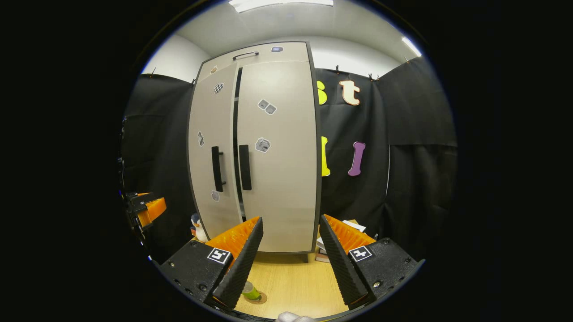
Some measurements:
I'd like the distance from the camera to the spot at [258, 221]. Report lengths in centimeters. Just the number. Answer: 14.0
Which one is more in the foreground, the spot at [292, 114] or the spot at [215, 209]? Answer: spot at [292, 114]
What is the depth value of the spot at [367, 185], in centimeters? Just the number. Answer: 90.8
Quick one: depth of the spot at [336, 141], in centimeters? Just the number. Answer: 85.0
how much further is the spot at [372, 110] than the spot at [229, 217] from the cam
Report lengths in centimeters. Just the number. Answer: 36.0
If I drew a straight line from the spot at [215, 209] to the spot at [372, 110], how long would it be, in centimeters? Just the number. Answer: 120.8
